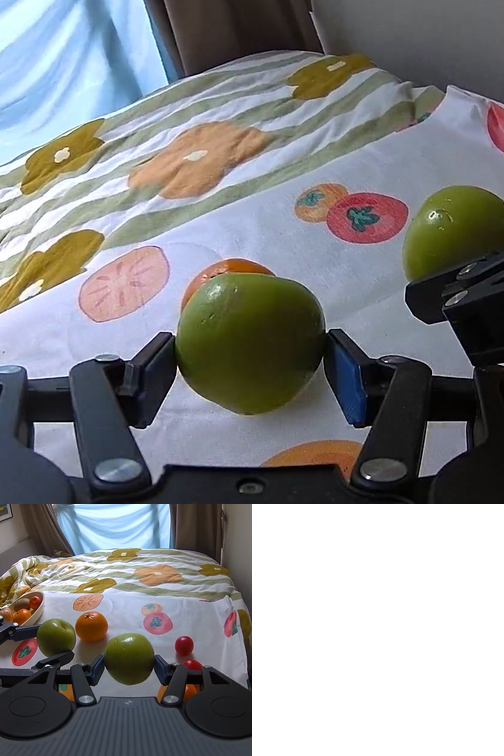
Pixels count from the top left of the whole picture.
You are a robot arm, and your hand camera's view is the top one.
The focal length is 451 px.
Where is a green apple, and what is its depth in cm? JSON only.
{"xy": [250, 343], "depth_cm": 12.9}
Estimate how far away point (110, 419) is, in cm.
7.7
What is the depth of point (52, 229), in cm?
81.3
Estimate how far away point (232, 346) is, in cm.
12.9
